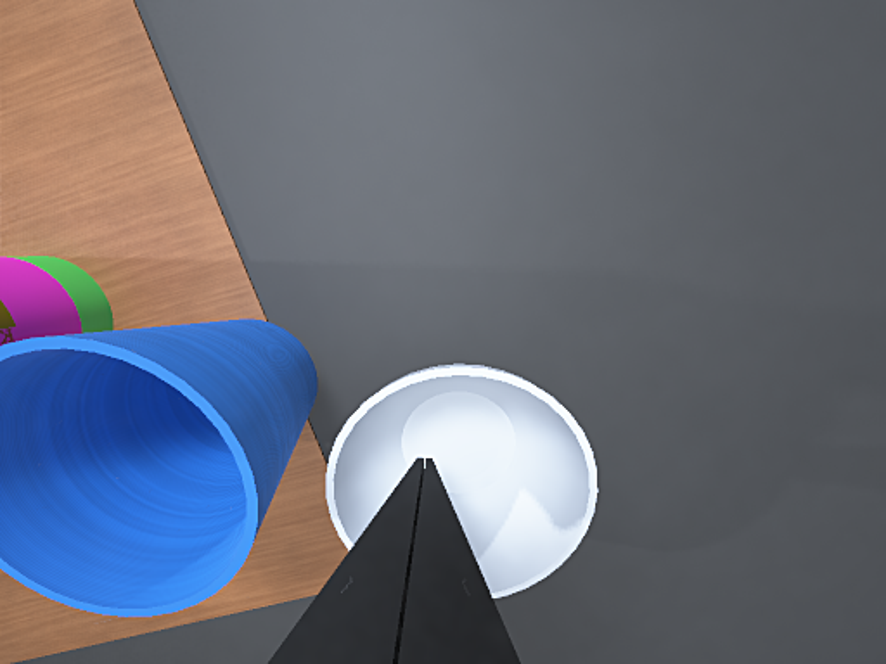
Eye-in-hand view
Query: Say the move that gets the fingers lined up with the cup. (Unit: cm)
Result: Left: 11.0cm / up: 0.9cm.
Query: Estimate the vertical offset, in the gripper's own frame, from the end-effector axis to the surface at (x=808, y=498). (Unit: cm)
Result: Down: 3.7cm.
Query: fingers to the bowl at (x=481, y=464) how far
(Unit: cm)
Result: About 3.9cm.
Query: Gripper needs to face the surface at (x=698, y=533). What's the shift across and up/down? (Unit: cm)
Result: Right: 14.4cm / down: 5.9cm.
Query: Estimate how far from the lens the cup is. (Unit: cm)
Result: About 14.2cm.
